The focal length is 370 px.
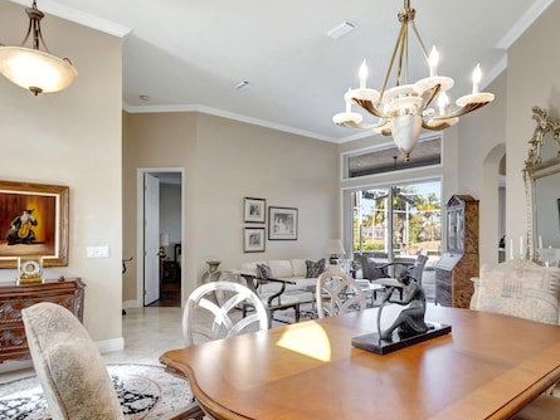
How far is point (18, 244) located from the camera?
3382mm

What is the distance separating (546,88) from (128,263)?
6.02 metres

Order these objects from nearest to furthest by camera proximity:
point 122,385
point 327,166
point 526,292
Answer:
point 526,292, point 122,385, point 327,166

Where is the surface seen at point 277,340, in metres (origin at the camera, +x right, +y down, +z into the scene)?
(-0.01, 0.60, 1.65)

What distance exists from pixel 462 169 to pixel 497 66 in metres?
1.65

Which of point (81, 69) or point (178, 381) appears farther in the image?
point (81, 69)

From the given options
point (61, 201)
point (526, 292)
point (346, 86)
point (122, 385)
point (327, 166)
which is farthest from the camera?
point (327, 166)

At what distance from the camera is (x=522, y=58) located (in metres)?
3.72

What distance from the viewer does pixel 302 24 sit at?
12.5ft

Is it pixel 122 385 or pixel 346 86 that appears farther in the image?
pixel 346 86

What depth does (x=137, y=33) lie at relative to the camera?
408 centimetres

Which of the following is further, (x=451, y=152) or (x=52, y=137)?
(x=451, y=152)

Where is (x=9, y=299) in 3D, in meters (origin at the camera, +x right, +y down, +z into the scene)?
(-2.20, 0.74, 3.03)

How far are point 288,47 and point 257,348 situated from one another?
12.1 ft

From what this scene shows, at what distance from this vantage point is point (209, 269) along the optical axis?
19.7ft

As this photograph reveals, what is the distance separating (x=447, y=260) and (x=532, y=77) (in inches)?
106

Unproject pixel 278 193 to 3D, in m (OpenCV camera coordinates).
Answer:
(-0.01, -0.32, 7.11)

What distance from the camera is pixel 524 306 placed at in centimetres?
215

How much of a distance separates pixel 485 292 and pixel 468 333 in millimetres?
790

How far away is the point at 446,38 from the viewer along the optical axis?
155 inches

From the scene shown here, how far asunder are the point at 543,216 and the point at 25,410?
14.5 feet

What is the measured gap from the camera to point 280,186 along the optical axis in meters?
7.14

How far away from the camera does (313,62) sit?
460 cm
